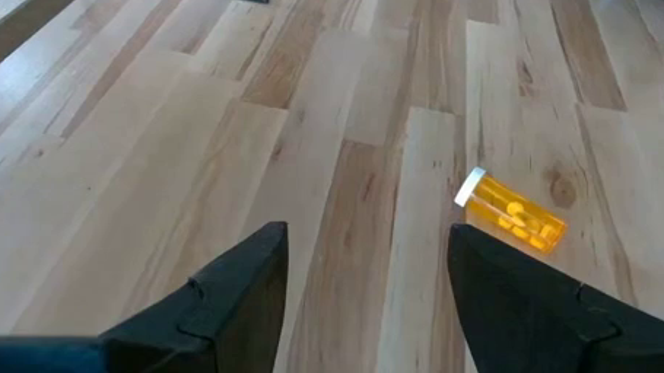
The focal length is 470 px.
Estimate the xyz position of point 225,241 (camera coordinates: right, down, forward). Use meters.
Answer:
(-0.062, 0.032, 0.278)

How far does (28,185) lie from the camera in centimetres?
29.2

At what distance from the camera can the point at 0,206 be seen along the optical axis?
28.1cm

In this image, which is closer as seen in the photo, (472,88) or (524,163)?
(524,163)

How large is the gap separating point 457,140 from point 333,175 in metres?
0.099

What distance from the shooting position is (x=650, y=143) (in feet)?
1.179

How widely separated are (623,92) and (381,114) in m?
0.218

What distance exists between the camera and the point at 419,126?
353mm

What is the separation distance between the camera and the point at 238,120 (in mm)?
342

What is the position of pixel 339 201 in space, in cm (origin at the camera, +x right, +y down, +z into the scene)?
(0.5, 0.9, 30.2)

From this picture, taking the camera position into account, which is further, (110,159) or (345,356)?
(110,159)

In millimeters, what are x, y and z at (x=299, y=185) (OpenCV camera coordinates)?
(-21, -1, 309)

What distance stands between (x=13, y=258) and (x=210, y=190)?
0.113 meters

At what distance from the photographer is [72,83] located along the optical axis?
1.159 ft

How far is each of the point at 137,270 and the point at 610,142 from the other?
0.344 metres

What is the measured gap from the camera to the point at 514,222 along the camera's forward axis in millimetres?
290

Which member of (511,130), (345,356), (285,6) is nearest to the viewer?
(345,356)

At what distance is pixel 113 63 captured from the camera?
1.221ft

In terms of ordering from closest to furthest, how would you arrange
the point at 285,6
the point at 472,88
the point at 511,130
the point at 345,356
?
the point at 345,356 → the point at 511,130 → the point at 472,88 → the point at 285,6

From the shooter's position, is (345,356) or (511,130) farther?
(511,130)

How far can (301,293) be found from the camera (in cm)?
26.2

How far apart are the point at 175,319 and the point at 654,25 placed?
572mm

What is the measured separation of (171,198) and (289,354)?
0.401 feet
